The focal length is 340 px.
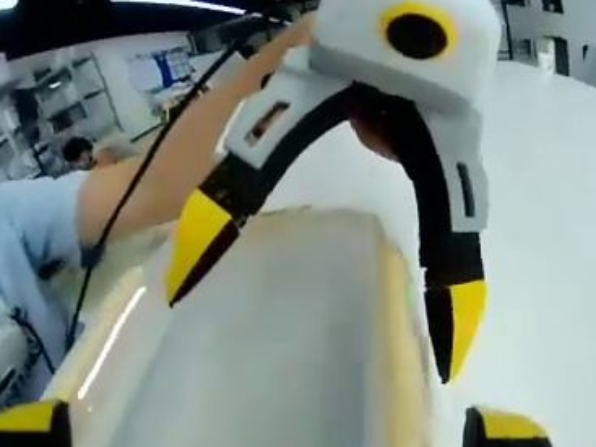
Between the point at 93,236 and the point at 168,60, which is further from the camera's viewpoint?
the point at 168,60

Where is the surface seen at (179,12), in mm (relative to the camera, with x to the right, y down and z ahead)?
(-2031, -3943, 5117)

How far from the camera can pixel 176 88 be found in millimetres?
6259

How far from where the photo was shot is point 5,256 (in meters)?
0.262

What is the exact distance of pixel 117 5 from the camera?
3774 mm

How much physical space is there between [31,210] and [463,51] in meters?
0.398

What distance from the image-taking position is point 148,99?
5.700m

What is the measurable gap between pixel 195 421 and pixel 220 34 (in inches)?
286.04

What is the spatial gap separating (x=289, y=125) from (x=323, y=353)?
0.456 ft

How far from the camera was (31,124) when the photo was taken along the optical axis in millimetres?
2914

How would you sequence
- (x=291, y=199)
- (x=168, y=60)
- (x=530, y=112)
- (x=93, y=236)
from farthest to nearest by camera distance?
(x=168, y=60), (x=530, y=112), (x=291, y=199), (x=93, y=236)

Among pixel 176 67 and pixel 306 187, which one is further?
pixel 176 67

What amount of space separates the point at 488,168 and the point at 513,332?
0.882 ft

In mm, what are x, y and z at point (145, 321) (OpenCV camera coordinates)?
(-132, 83, 267)

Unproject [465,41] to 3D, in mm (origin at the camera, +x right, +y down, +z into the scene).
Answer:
(60, -66, 99)

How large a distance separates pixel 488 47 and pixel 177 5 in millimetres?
6427

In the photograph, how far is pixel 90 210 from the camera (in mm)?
304

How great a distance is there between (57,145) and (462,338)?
16.122 feet

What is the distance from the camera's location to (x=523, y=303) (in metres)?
0.199

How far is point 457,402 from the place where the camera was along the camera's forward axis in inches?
6.05

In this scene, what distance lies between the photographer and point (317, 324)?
0.228 meters

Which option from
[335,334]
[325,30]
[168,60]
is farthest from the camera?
[168,60]

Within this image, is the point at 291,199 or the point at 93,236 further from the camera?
the point at 291,199
